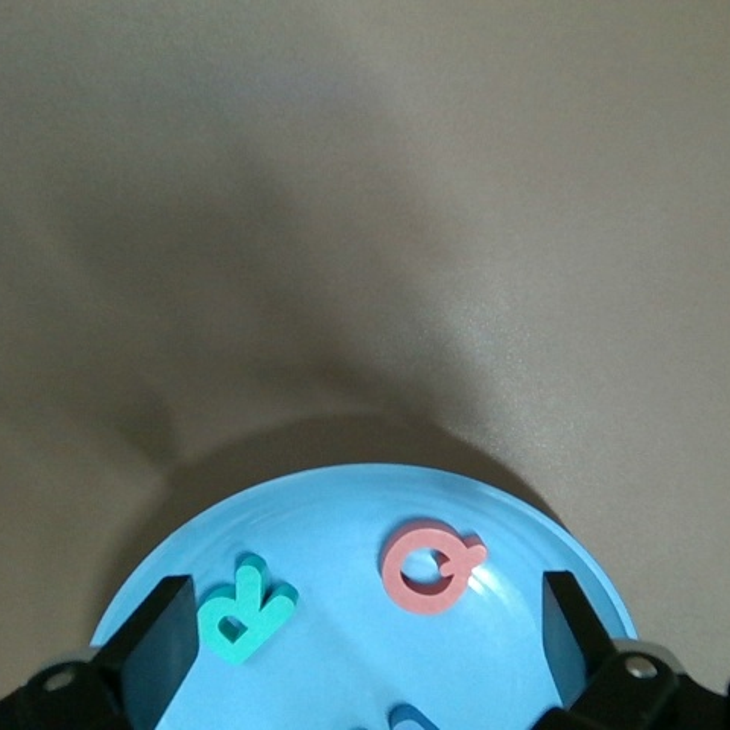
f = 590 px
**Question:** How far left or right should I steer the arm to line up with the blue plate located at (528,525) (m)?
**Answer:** 0.051 metres right.

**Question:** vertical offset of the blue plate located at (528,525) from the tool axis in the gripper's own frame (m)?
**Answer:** 0.003 metres up.

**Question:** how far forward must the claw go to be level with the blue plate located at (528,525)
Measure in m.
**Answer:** Around 0.034 metres.

